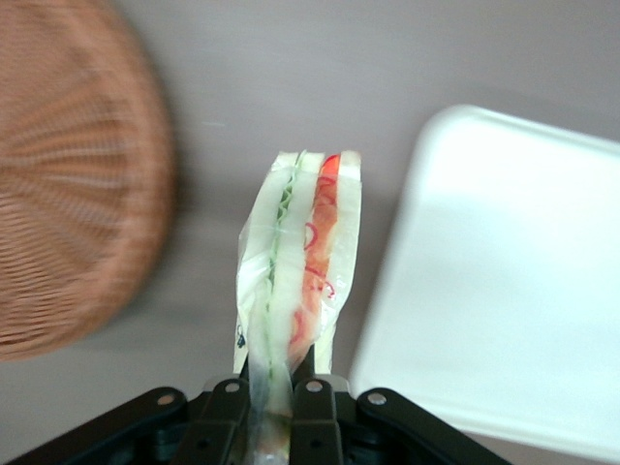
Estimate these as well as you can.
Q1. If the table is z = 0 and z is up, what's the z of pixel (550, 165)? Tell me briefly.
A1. It's 0.000 m up.

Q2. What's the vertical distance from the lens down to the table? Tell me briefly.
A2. It's 0.287 m up.

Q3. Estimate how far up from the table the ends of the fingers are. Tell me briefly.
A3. I'd estimate 0.144 m.

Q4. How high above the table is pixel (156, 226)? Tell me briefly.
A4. Its height is 0.050 m.

